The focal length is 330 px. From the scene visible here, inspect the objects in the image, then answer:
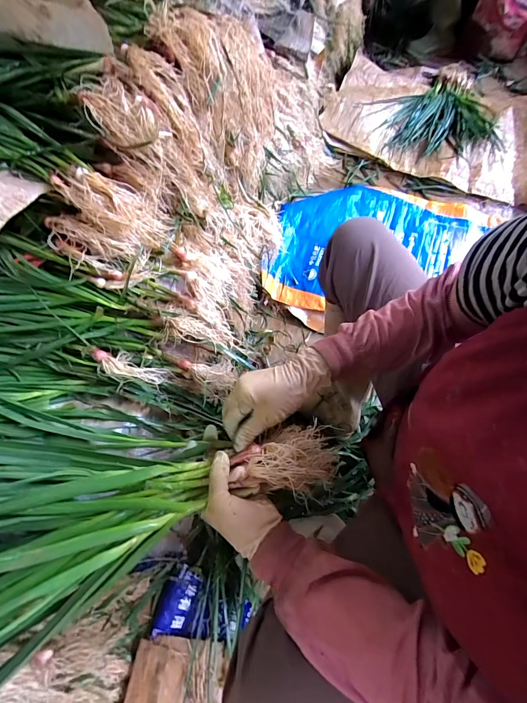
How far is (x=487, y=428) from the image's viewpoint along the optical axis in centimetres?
20.3

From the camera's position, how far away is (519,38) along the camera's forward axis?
4.559 ft

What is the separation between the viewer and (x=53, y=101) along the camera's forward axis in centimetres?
48.0

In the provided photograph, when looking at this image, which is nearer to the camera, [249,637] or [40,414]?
[249,637]

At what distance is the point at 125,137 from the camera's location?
455 millimetres

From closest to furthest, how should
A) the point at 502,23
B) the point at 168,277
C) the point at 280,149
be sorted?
the point at 168,277
the point at 280,149
the point at 502,23

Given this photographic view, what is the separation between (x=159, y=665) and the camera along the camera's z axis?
58.8 cm

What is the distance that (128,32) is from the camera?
19.88 inches

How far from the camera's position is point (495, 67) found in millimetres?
1444

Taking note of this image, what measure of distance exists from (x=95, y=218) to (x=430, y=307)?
459 mm

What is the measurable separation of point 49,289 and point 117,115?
0.263 metres

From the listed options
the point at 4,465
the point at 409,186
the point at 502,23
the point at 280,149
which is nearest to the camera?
the point at 4,465

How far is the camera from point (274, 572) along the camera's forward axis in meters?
0.332

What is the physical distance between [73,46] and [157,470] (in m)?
0.602

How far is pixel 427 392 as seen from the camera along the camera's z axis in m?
0.290

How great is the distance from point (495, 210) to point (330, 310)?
34.90 inches

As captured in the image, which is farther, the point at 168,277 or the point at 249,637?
the point at 168,277

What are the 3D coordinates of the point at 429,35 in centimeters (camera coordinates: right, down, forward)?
(71.4, -135.8, 143.6)

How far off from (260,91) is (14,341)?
0.619 metres

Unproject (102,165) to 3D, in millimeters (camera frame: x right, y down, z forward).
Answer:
(-240, -277, 498)

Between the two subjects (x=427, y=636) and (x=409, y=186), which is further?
(x=409, y=186)

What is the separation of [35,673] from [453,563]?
45.6 cm

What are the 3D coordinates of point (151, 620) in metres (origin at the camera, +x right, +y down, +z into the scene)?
(-0.215, 0.515, 0.639)
